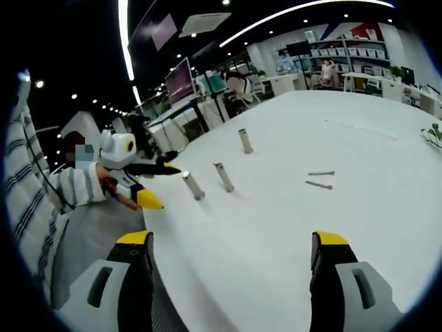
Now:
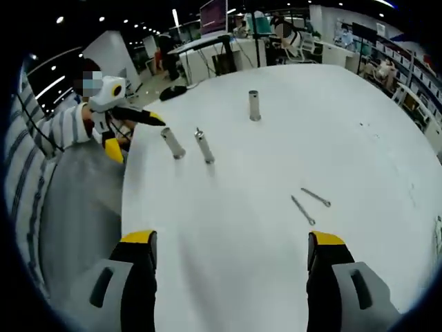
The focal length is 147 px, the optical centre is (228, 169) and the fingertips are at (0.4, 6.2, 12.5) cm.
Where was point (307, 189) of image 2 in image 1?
[313, 172]
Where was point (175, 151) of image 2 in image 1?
[197, 192]
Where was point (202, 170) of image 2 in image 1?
[228, 198]
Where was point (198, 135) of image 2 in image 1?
[219, 165]
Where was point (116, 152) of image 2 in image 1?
[151, 200]
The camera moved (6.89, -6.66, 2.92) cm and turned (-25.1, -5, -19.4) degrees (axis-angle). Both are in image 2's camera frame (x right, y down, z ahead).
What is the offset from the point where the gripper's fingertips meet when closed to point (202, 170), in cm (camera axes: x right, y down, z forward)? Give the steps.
Match in image 1: (228, 198)
Lens distortion: small
Without the rotation = (228, 198) rotated by (25.1, 5, 19.4) degrees = (242, 134)
Shift in x = 242 − 202 = 40 px
Pixels from centre = 242 − 228 = 14 px
Depth = (focal length × move right − pixels from centre × move ahead) / shift = (147 × 6.89 − 14 × 2.92) / 40 = (1012.83 − 40.88) / 40 = 971.95 / 40 = 24.3 cm
Right of the camera = (x − centre x) × depth / focal length = (202 − 228) × 24.3 / 147 = -4.3 cm
Down from the camera = (y − centre y) × depth / focal length = (170 − 169) × 24.3 / 147 = 0.2 cm
From the fingertips = (right, down, depth) − fingertips = (-4.3, 0.2, 24.3) − (0.4, 6.2, 12.5) = (-4.7, -6.0, 11.8) cm
Between the fingers? no
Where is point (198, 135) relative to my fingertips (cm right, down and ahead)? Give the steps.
Match in image 1: (219, 165)
Lens distortion: small
Without the rotation = (219, 165) rotated by (25.1, 5, 19.4) degrees = (245, 96)
Shift in x = 245 − 198 = 47 px
Pixels from centre = 245 − 228 = 17 px
Depth = (focal length × move right − pixels from centre × move ahead) / shift = (147 × 6.89 − 17 × 2.92) / 47 = (1012.83 − 49.64) / 47 = 963.19 / 47 = 20.5 cm
Right of the camera ≈ -4.3 cm
Down from the camera ≈ -4.8 cm
From the fingertips = (right, down, depth) − fingertips = (-4.3, -4.8, 20.5) − (0.4, 6.2, 12.5) = (-4.7, -11.0, 8.0) cm
Between the fingers? no
